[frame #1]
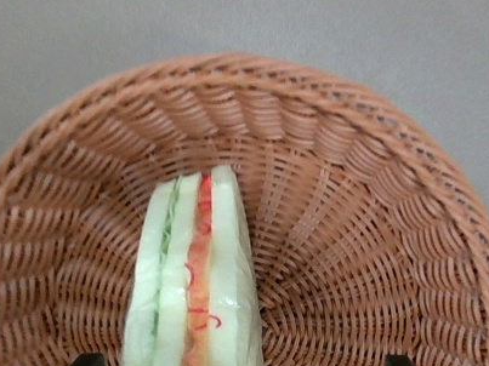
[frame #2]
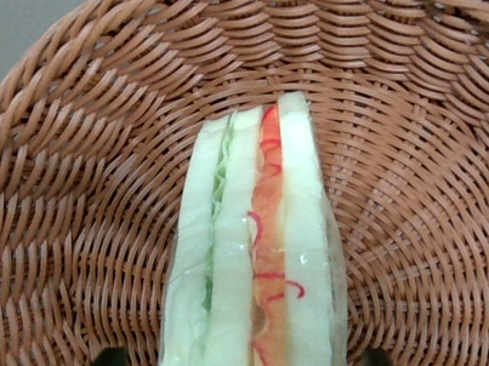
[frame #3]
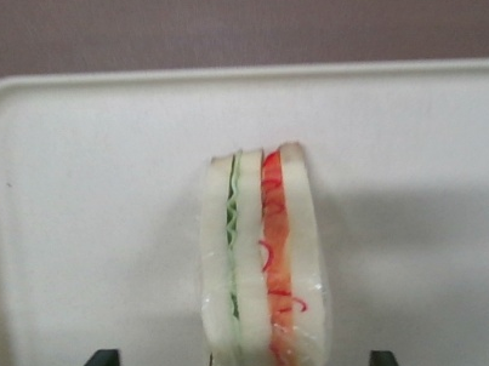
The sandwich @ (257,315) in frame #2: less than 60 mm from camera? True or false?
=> false
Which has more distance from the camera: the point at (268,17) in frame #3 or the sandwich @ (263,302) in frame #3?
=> the point at (268,17) in frame #3
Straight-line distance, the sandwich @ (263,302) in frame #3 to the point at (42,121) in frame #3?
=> approx. 152 mm
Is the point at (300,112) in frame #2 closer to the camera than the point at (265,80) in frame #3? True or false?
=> true
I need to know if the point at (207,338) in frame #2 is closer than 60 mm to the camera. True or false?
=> false
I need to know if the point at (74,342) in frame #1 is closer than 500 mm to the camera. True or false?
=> true
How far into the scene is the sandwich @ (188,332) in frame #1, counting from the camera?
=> approx. 196 mm
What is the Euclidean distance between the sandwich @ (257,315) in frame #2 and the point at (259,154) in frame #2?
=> approx. 64 mm
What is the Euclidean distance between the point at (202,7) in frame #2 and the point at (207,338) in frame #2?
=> approx. 120 mm
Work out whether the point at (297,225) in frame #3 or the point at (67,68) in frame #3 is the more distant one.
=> the point at (67,68) in frame #3
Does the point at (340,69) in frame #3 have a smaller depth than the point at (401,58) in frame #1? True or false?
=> true
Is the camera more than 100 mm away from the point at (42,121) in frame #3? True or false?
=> true
